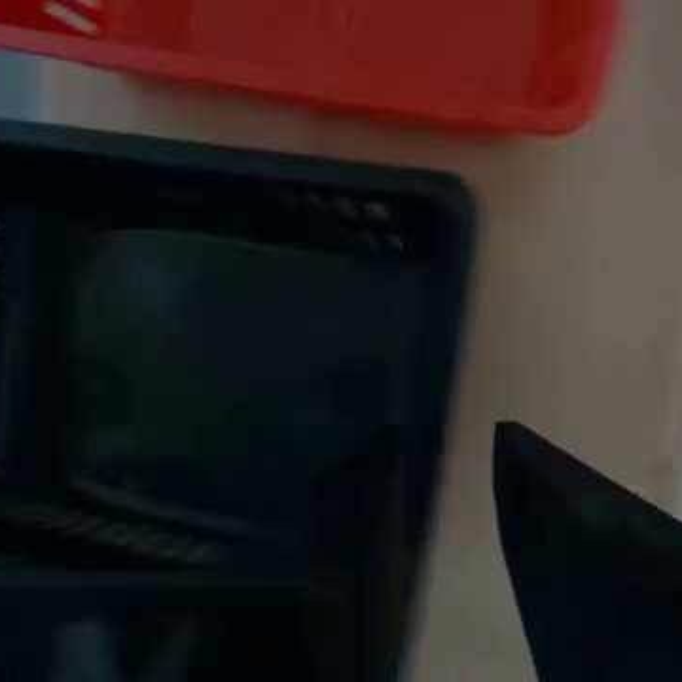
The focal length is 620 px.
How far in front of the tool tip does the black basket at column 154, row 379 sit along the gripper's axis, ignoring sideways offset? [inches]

7

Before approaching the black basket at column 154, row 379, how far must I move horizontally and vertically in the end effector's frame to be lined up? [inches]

left: 5, down: 2

